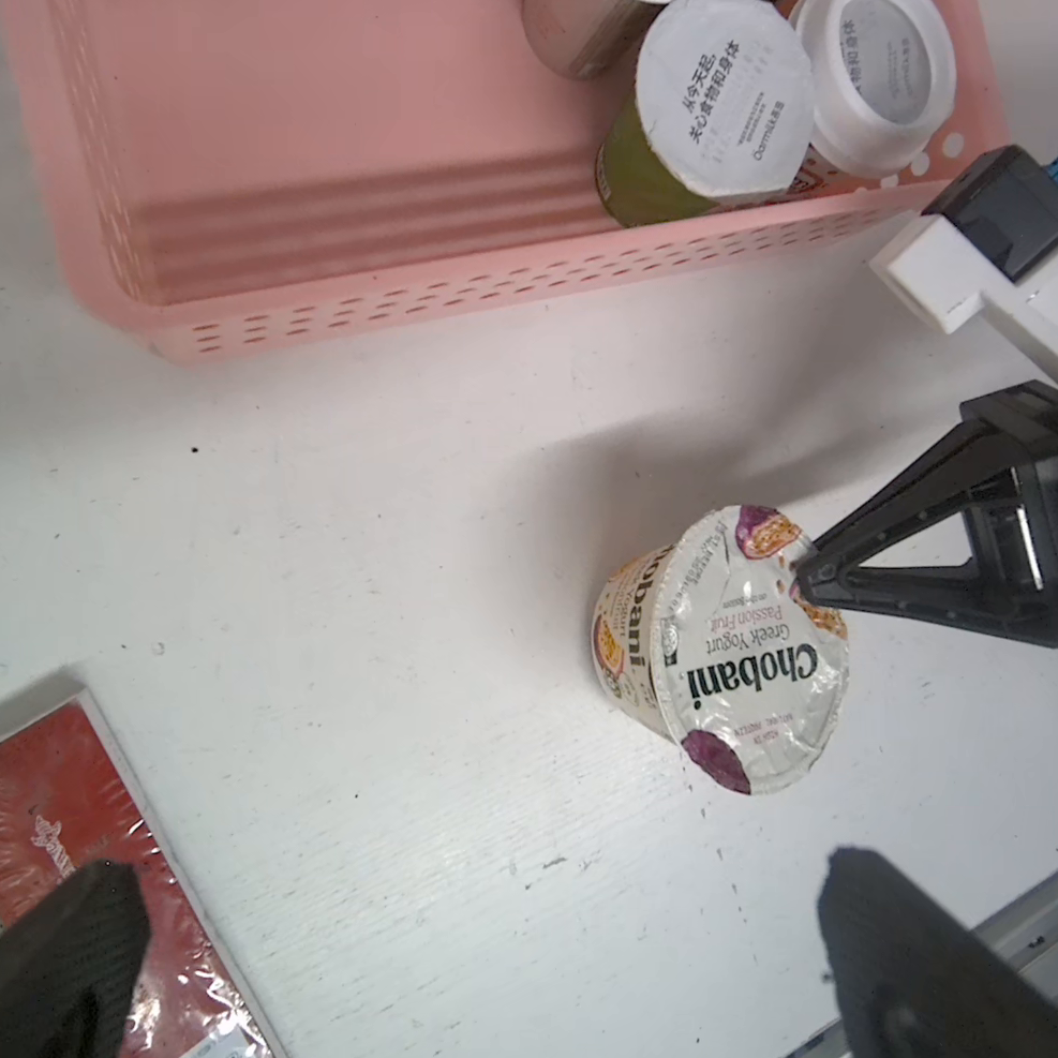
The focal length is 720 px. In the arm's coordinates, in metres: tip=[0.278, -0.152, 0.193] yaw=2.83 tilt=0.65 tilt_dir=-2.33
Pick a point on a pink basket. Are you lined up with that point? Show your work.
Pink basket: at (310, 143)
Going straight down, the gripper lands at: (334, 680)
Offset right in the image ~ -0.013 m
Offset up in the image ~ 0.193 m
Image right, in the arm's axes = (cos(yaw), sin(yaw)) = (cos(2.83), sin(2.83)) = (-0.952, 0.307)
Image up, in the arm's axes = (-sin(yaw), cos(yaw)) = (-0.307, -0.952)
Move = offset right * image right + offset up * image up = -0.013 * (-0.952, 0.307) + 0.193 * (-0.307, -0.952) = (-0.047, -0.188) m
New position = tip + move = (0.278, -0.152) + (-0.047, -0.188) = (0.231, -0.340) m
Distance to move = sqrt((-0.047)**2 + (-0.188)**2) = 0.194 m
Lined up (within 0.02 m)? 0.194 >= 0.02, so no
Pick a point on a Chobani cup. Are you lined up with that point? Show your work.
Chobani cup: at (725, 665)
Going straight down, the gripper lands at: (334, 680)
Offset right in the image ~ 0.121 m
Offset up in the image ~ 0.009 m
Image right, in the arm's axes = (cos(yaw), sin(yaw)) = (cos(2.83), sin(2.83)) = (-0.952, 0.307)
Image up, in the arm's axes = (-sin(yaw), cos(yaw)) = (-0.307, -0.952)
Move = offset right * image right + offset up * image up = 0.121 * (-0.952, 0.307) + 0.009 * (-0.307, -0.952) = (-0.118, 0.029) m
New position = tip + move = (0.278, -0.152) + (-0.118, 0.029) = (0.160, -0.123) m
Distance to move = sqrt((-0.118)**2 + 0.029**2) = 0.122 m
Lined up (within 0.02 m)? 0.122 >= 0.02, so no
